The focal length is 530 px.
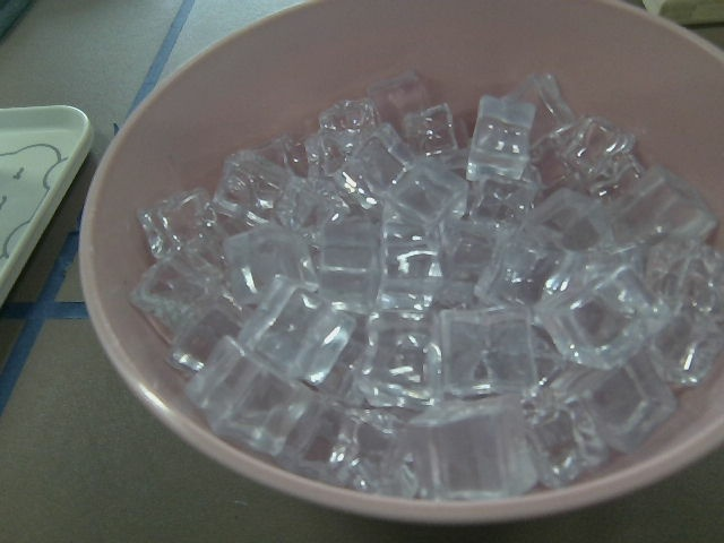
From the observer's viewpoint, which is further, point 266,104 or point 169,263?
point 266,104

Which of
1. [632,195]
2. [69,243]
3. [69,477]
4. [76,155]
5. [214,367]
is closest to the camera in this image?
[214,367]

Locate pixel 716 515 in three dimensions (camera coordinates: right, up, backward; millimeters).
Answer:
(119, -81, -175)

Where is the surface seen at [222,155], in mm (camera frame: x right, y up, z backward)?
(-55, 47, -206)

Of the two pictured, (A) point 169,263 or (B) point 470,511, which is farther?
(A) point 169,263

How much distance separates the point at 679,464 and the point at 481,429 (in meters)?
0.040

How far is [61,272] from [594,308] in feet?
0.831

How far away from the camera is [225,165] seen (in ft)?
0.647

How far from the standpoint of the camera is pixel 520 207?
0.195 meters

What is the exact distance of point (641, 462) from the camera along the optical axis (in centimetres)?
10.3

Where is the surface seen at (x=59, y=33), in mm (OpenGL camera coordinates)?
(-246, 196, -425)

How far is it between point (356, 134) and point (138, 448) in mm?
156

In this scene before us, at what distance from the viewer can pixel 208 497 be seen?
0.197 metres

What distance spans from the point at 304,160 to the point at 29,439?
163 millimetres

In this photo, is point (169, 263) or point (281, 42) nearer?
point (169, 263)

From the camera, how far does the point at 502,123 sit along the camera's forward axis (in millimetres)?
198

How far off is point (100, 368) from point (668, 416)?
0.220 m

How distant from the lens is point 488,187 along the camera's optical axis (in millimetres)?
197

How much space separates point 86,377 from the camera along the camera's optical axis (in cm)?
23.3

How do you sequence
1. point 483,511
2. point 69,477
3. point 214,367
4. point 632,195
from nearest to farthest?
point 483,511 < point 214,367 < point 632,195 < point 69,477

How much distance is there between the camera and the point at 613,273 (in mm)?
149

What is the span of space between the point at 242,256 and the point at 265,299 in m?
0.022

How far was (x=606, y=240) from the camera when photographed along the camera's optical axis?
0.178 meters
